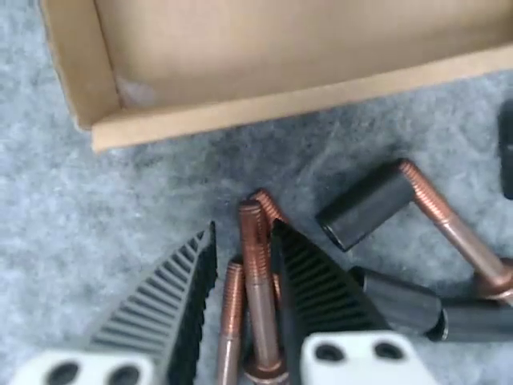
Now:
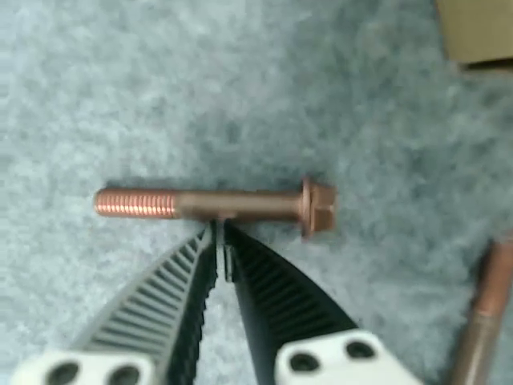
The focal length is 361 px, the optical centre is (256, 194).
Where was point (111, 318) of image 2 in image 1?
on the gripper
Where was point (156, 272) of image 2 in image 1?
on the gripper
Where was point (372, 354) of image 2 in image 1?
on the gripper
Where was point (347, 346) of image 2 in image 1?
on the gripper
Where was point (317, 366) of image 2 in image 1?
on the gripper
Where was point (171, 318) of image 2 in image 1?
on the gripper
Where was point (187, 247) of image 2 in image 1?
on the gripper
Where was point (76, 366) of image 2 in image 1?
on the gripper
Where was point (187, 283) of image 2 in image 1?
on the gripper
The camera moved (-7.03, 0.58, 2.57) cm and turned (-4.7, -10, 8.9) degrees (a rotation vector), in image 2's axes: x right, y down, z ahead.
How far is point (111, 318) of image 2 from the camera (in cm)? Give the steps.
In image 1: it moves with the camera, so can't triangulate
Depth by eye ≈ 8.6 cm
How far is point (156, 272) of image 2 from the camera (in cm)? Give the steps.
In image 1: it moves with the camera, so can't triangulate
Depth by eye ≈ 10.1 cm
